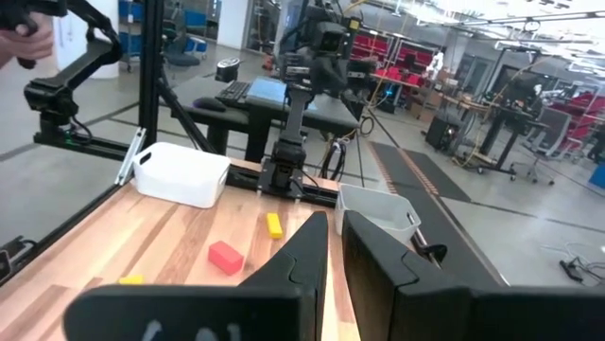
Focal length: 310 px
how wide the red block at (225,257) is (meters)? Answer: My estimate is 0.039m.
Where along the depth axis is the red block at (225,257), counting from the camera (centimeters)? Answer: Roughly 55.0cm.
